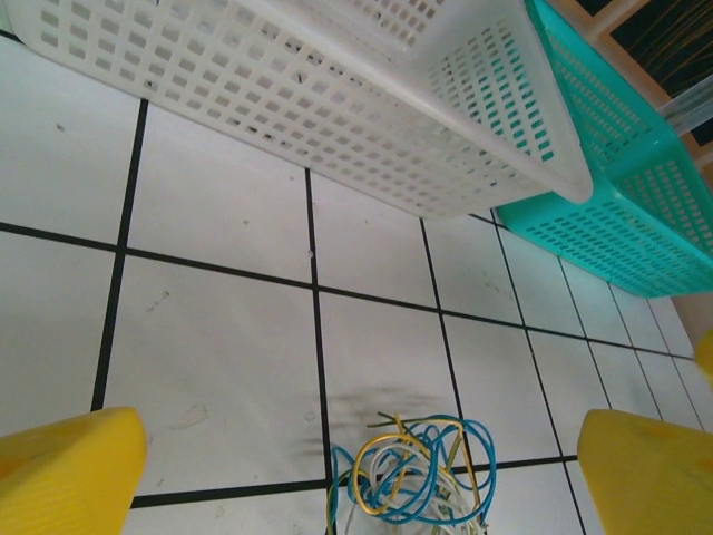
Depth-wise, along the approach, the teal basket at (642,234) lies in front of the fingers by 288 mm.
Looking down the gripper's axis, the fingertips are behind the white basket at (407,100) by 130 mm.
Aligning the fingers with the white basket at (407,100), as seen in the wrist camera, takes a vertical move of 54 mm up.
The horizontal offset in the image from the tool tip to the teal basket at (642,234) is 248 mm right.
